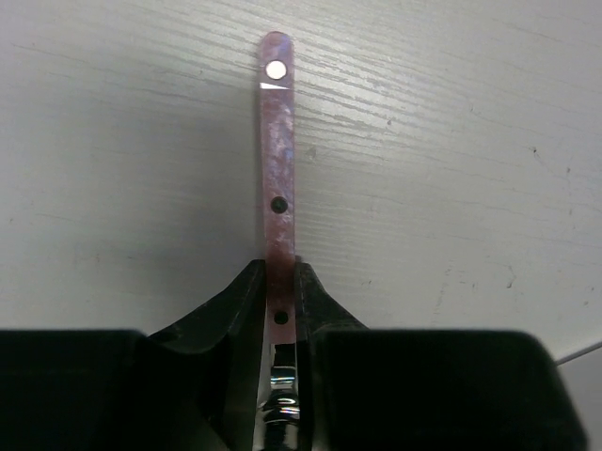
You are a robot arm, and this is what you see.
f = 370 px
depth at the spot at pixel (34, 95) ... 12.5 centimetres.
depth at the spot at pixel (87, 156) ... 13.3 centimetres.
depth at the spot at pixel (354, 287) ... 16.0 centimetres.
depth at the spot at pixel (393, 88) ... 13.7 centimetres.
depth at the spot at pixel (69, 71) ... 12.4 centimetres.
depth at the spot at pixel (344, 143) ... 14.1 centimetres.
